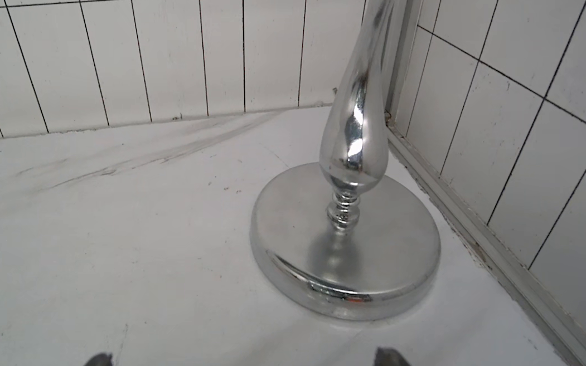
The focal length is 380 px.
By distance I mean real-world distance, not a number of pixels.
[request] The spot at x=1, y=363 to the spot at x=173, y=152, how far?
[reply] Approximately 0.242 m
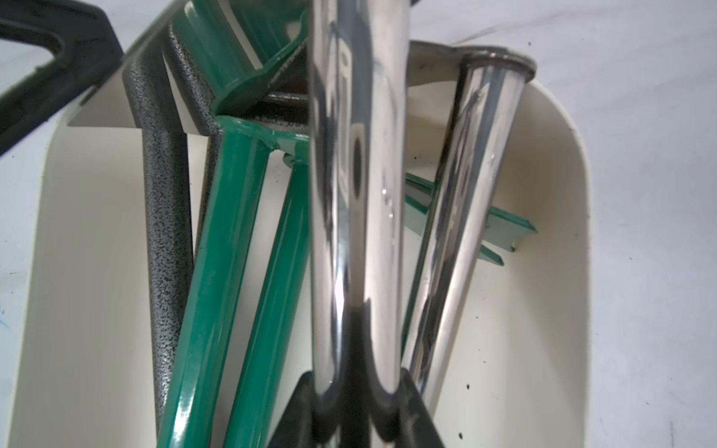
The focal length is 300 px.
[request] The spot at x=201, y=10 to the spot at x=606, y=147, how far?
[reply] Approximately 0.228 m
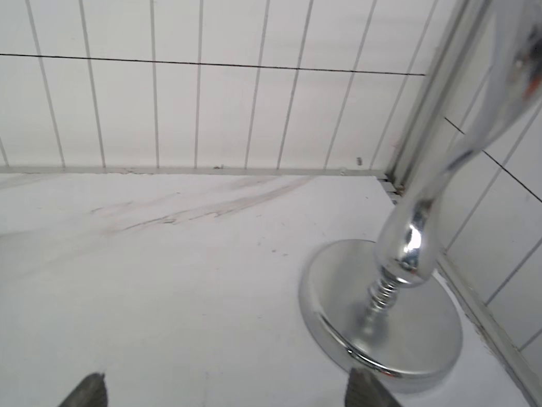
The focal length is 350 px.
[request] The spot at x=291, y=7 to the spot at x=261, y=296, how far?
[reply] Approximately 0.312 m
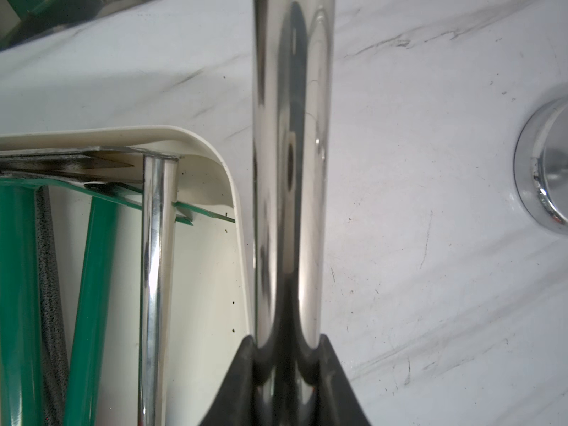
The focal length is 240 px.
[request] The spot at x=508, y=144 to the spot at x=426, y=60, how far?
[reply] Approximately 0.131 m
